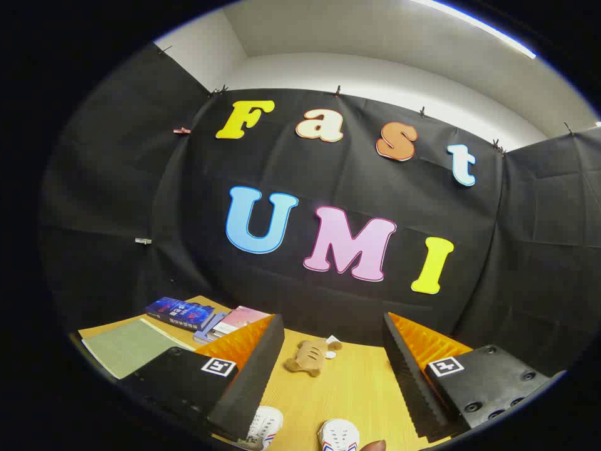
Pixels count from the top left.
Tell me how far into the scene point x=469, y=235 sits, measured from the camera. -> 78.5 cm
Point x=282, y=353 nearer to the lens than point x=414, y=272? Yes or no? -> yes
Distance of point x=291, y=351 from the lens? -> 61.2 cm
How distant is point x=174, y=241 from point x=291, y=351? -> 94.8 cm
What's the camera's distance to point x=224, y=259? -> 99.0 cm
Range to point x=174, y=241? -> 107.4 cm
Quick check: how far is point x=469, y=235 from point x=496, y=145? -> 85.0 cm
Please tell me the depth of point x=496, y=145 as seen from the camera. -> 81.3 cm
